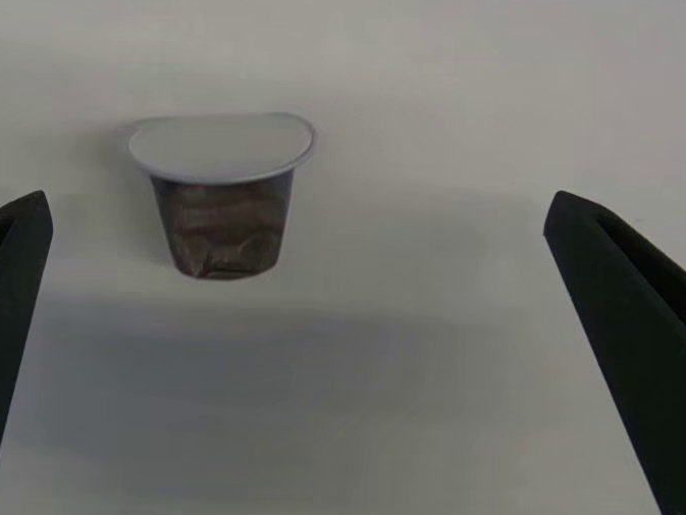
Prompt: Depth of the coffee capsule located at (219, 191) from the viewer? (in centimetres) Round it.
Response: 11 cm

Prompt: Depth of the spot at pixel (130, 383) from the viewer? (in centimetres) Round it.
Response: 15 cm

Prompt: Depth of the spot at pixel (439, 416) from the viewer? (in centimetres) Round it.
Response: 16 cm

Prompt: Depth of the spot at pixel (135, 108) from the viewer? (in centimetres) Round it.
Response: 14 cm

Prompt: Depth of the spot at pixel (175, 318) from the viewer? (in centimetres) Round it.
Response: 15 cm

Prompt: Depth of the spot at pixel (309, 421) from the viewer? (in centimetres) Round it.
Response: 16 cm

